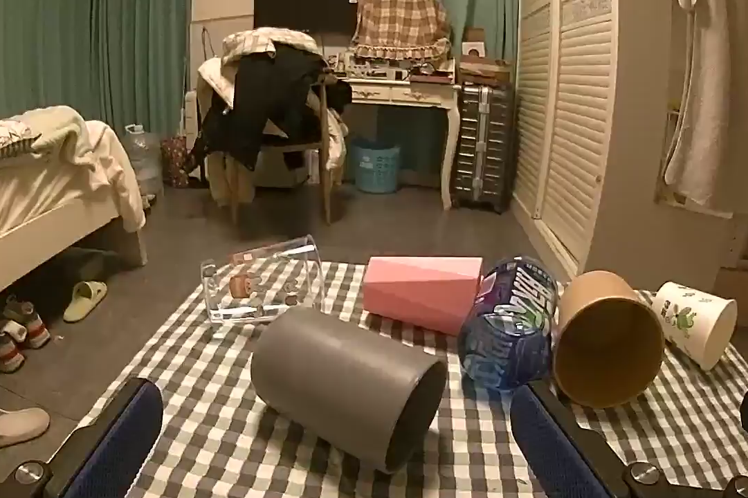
Q1. After turning this image a quarter turn clockwise, is the white printed cup near (693, 321) below or above the grey cup near (347, 386)?
A1. Below.

Q2. Suppose the blue patterned cup near (510, 328) gets bumped rightward in the photo. Does that move it toward the centre?
A2. No.

Q3. When handing tools across in bottom-to-top image order, which of the grey cup near (347, 386) or the pink faceted cup near (420, 289) passes over last?
A3. The pink faceted cup.

Q4. Suppose the white printed cup near (693, 321) gets nudged to the left in the picture; would it end up more centred?
A4. Yes.

Q5. If the camera faces along -z, as in OpenGL, which would have the larger z coordinate, the grey cup near (347, 386) or the pink faceted cup near (420, 289)?
A5. The grey cup.

Q6. Switching this landscape shot to portrait by rotating it 90 degrees to the right, is the grey cup near (347, 386) above or below the brown paper cup near (607, 342)?
A6. Above.

